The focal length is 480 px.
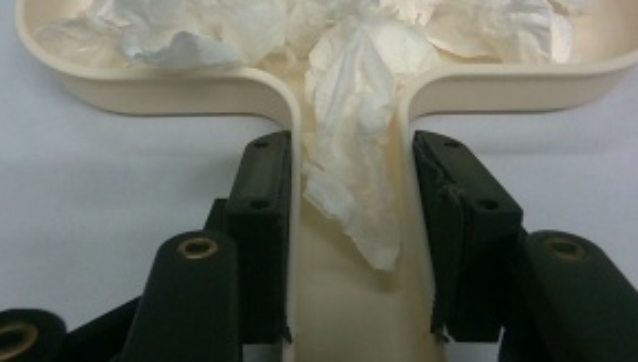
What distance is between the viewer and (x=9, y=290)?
0.108 meters

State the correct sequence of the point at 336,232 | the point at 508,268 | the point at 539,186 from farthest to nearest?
the point at 539,186 → the point at 336,232 → the point at 508,268

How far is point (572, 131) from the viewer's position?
127mm

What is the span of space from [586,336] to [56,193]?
0.385 ft

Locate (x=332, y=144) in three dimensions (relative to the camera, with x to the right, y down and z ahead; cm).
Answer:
(0.3, -0.7, 9.7)

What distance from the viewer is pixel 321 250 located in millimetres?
93

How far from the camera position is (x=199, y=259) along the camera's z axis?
0.067 meters

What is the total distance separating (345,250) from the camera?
9.3 centimetres

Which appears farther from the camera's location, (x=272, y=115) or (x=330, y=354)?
(x=272, y=115)

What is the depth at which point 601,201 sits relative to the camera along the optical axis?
0.118 m

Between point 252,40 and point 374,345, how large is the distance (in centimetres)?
6.9

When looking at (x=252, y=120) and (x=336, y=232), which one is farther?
(x=252, y=120)

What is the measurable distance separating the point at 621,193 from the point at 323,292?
0.081 meters

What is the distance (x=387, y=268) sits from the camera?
8.9 cm

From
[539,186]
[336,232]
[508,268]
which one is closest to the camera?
[508,268]

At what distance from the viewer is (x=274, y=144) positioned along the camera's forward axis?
0.095 meters

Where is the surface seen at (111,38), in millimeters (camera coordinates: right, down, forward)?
(-50, -34, 112)

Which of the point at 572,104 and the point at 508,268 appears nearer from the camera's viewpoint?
the point at 508,268

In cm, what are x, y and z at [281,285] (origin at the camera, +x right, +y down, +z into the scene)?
(-0.6, 1.6, 7.4)

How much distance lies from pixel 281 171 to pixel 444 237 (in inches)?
1.18

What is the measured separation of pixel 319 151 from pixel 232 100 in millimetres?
26

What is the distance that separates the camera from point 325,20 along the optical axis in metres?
0.107

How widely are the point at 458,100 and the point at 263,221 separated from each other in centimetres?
6.0
